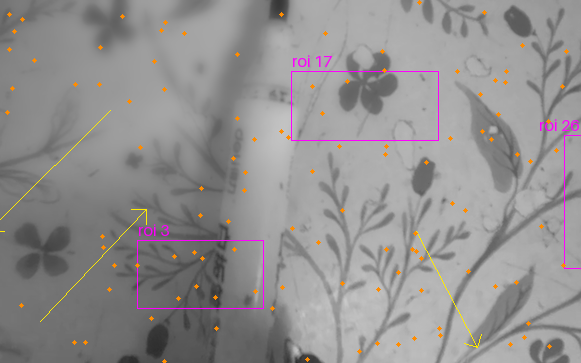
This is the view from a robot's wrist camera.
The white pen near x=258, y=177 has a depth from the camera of 86 mm.
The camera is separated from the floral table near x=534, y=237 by 127 mm.
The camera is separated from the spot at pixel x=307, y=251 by 106 mm.
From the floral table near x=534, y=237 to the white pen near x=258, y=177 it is 89 mm.
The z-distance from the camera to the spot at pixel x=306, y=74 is 101 mm.
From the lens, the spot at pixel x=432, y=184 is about 115 mm away.
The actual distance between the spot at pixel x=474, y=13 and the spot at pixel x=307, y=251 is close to 78 mm.
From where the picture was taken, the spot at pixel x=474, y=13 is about 114 mm away.
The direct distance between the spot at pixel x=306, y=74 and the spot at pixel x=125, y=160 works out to 51 mm.
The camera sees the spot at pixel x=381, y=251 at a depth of 113 mm.
